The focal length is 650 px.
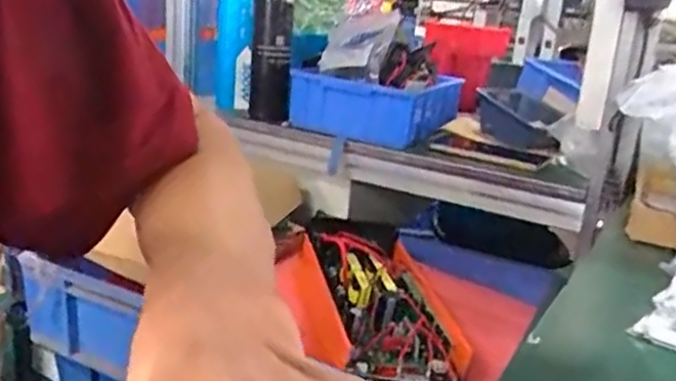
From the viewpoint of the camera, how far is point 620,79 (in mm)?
715

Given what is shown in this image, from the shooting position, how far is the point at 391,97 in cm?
90.7

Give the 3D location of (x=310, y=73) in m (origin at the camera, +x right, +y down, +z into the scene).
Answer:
(-0.041, -0.176, 0.976)

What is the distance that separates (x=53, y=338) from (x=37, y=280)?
85 millimetres

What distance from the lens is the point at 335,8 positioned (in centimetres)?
114.7

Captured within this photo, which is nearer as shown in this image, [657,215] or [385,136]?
[657,215]

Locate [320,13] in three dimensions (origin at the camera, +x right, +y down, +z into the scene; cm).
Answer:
(-3.2, -31.5, 116.2)

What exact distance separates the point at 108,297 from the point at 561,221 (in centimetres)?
56.0

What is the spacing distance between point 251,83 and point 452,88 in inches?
13.03

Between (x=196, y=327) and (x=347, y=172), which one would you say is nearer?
(x=196, y=327)

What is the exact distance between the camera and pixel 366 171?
95.9 centimetres

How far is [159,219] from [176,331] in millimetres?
102

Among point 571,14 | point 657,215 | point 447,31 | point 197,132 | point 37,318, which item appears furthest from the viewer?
point 571,14

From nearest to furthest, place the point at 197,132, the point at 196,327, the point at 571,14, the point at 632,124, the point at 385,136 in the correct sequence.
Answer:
1. the point at 196,327
2. the point at 197,132
3. the point at 632,124
4. the point at 385,136
5. the point at 571,14

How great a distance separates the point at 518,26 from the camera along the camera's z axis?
2.416 metres

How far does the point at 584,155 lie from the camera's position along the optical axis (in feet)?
2.879

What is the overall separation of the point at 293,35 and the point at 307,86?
0.091 meters

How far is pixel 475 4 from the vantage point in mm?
2354

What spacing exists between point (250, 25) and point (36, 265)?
1.542 feet

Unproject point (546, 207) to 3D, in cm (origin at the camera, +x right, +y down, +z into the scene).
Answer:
(27.1, 2.2, 84.7)

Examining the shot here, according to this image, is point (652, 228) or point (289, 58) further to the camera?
point (289, 58)

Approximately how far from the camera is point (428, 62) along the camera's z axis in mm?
1064

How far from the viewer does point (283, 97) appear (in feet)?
3.310
